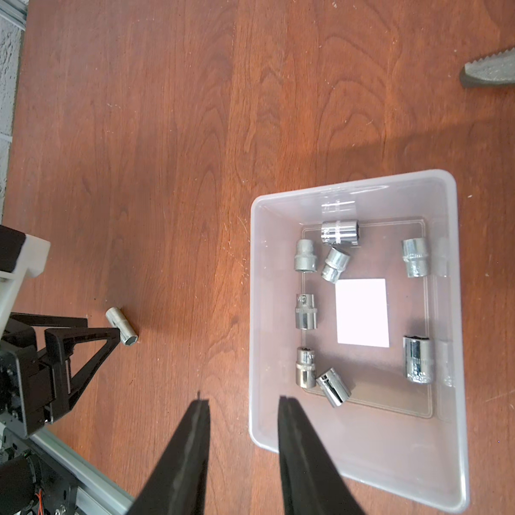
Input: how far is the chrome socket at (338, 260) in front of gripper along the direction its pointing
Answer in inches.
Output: 5.1
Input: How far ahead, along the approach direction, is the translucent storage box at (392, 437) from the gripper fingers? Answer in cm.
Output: 6.1
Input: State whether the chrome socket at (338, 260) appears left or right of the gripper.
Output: right
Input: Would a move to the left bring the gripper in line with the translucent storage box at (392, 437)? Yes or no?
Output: no
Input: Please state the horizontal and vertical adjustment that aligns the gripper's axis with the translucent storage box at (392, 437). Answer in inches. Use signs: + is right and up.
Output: [3.9, -4.1]
